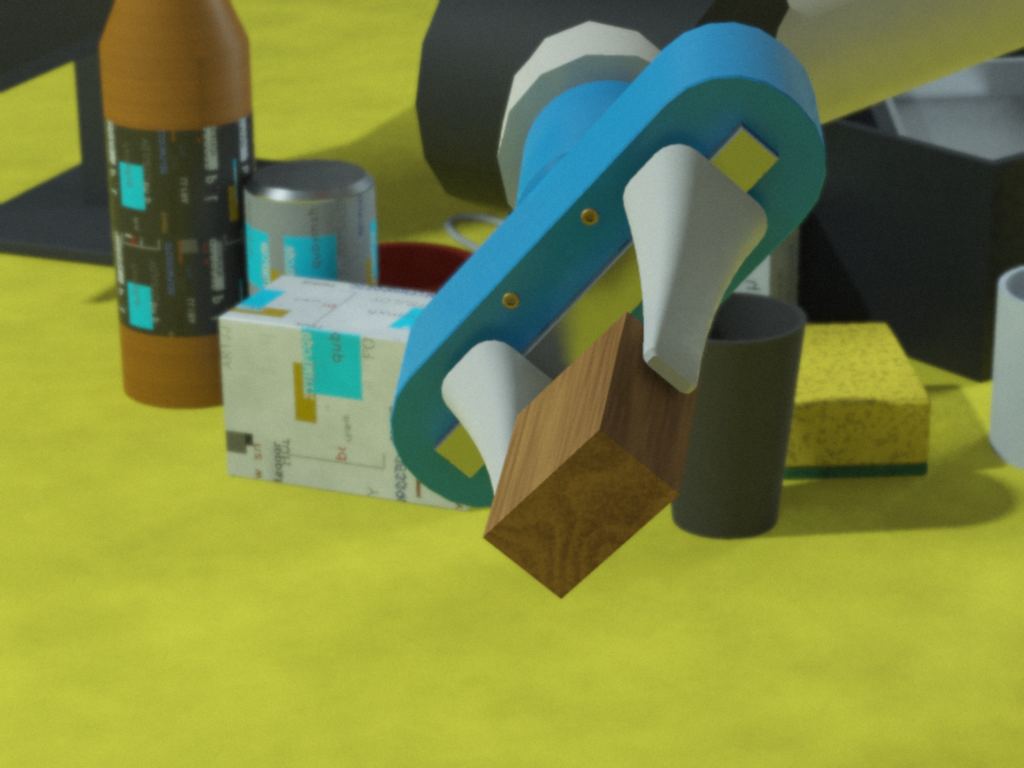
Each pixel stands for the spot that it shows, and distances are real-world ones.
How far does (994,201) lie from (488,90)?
51.2 cm

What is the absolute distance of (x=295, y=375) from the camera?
121.4 cm

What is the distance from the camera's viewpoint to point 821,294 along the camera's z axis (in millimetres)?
1434

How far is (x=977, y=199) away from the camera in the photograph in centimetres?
132.5

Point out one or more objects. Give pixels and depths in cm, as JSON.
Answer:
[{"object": "sponge", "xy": [857, 407], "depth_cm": 122.3}]

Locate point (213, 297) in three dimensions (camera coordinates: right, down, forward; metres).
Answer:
(-0.153, -0.044, 1.313)

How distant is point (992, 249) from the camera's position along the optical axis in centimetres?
132.9

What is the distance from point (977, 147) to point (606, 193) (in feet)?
2.828

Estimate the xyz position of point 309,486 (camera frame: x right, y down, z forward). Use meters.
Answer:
(-0.098, 0.049, 1.232)

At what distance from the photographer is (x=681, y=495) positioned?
1.173 m

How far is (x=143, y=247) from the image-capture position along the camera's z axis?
1304 mm

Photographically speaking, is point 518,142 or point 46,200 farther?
point 46,200

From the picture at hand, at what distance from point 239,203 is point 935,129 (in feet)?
1.551

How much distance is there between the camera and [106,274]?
1541 millimetres

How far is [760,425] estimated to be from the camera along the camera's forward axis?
3.766 ft

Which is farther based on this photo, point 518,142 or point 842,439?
point 842,439

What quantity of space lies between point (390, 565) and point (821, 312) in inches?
15.24

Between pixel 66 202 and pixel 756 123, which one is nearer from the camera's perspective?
pixel 756 123
